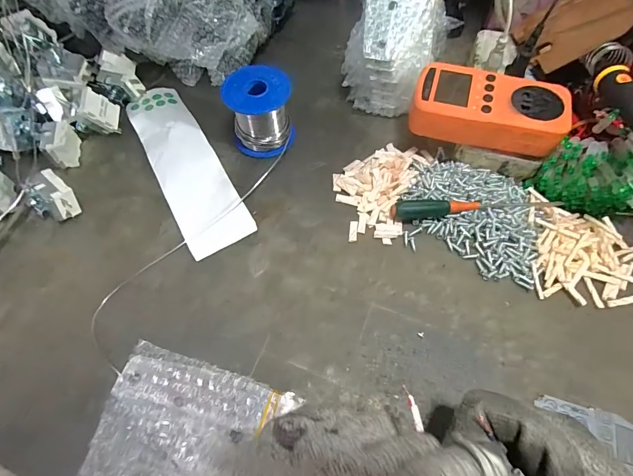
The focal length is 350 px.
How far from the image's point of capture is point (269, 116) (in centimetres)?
34.0

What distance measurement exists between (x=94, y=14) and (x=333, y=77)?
251 mm

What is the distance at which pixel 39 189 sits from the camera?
306 mm

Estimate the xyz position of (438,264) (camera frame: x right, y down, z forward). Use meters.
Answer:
(0.105, 0.022, 0.303)

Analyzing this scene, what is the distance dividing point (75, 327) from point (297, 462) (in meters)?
0.225

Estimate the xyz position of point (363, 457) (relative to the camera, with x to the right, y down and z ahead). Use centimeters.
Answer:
(2.0, 9.4, 14.9)

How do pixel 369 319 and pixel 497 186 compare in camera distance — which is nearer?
pixel 369 319

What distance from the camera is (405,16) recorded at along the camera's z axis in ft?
1.046

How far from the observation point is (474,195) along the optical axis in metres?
0.316

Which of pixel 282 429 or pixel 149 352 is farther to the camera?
pixel 149 352

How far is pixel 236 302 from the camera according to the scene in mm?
289

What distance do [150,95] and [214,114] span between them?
0.077 meters

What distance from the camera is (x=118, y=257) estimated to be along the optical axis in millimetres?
309

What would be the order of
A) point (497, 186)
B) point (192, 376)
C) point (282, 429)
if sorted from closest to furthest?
point (282, 429) → point (192, 376) → point (497, 186)

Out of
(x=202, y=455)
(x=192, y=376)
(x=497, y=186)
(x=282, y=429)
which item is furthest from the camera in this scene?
(x=497, y=186)

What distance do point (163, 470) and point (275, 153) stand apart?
274 mm

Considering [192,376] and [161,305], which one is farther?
[161,305]

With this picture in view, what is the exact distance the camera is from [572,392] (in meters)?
0.253

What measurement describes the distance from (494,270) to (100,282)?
0.334 metres

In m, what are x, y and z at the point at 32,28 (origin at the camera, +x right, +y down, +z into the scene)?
(-0.283, -0.209, 0.349)

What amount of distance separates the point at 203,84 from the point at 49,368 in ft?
1.064

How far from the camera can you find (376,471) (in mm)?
143

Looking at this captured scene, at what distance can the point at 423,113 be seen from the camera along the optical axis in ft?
1.016
